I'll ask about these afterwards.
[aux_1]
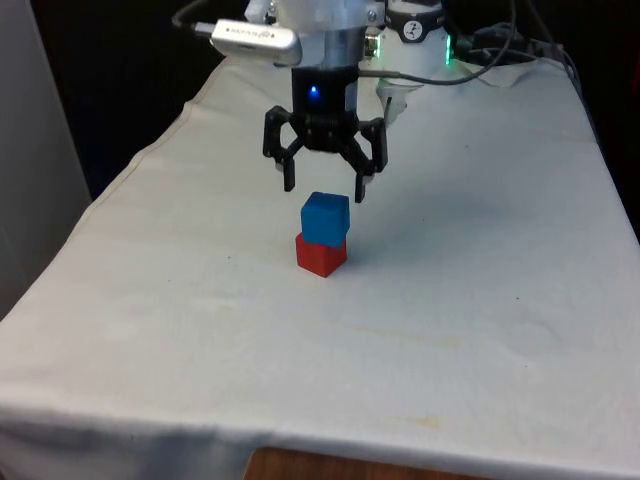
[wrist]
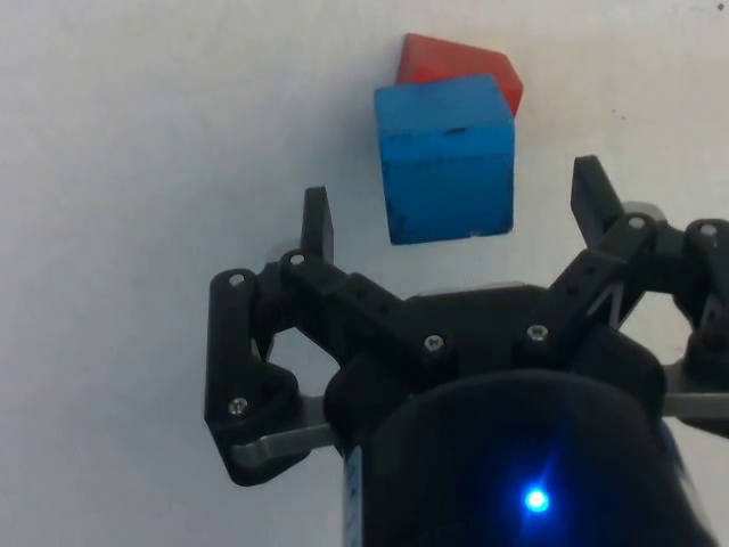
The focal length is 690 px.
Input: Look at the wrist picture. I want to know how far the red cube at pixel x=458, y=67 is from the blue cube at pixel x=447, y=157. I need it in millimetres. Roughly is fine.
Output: Approximately 66 mm
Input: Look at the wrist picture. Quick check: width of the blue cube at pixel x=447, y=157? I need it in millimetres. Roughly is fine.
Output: Approximately 47 mm
